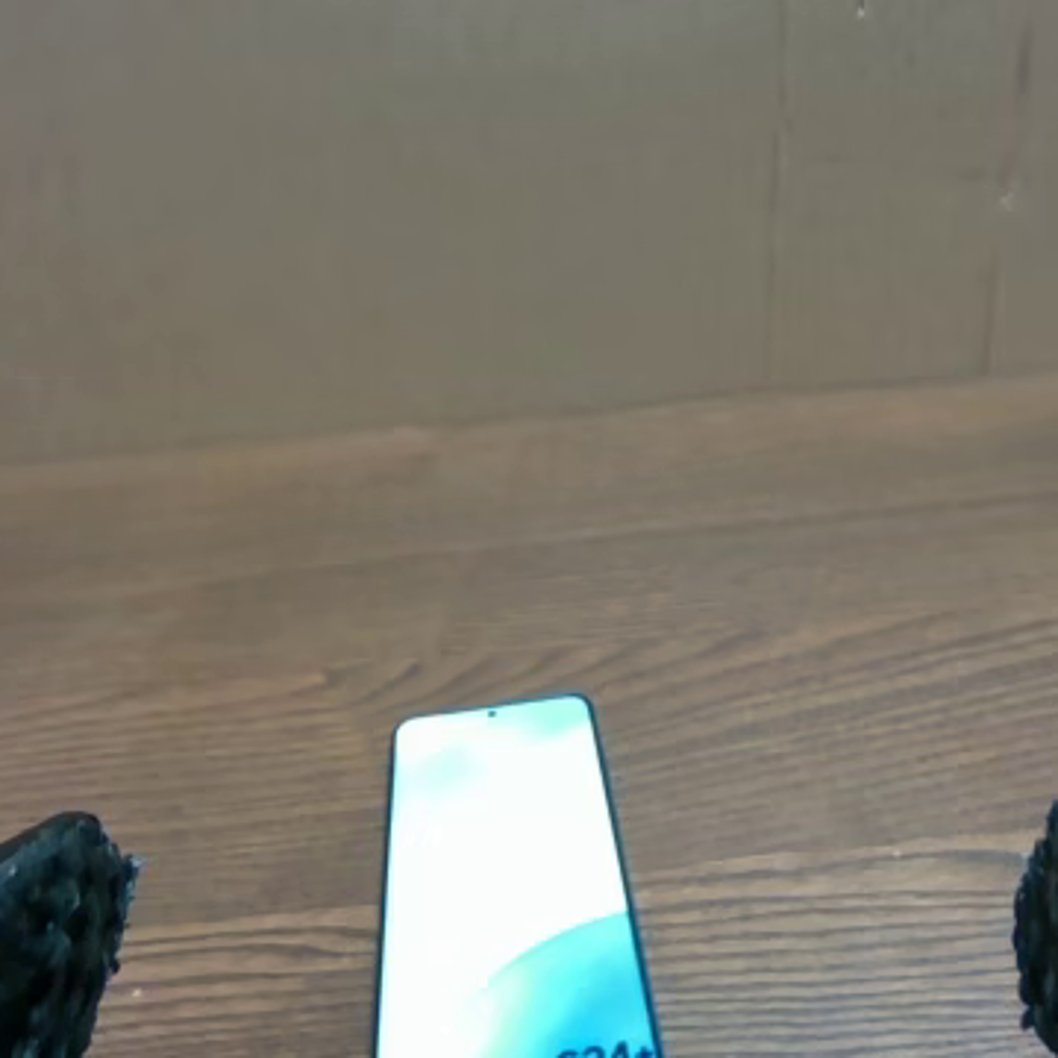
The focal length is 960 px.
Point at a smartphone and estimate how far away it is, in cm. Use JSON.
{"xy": [512, 974], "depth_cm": 26.5}
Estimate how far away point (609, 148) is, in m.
0.56
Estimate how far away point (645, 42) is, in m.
0.53
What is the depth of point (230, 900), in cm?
30.5
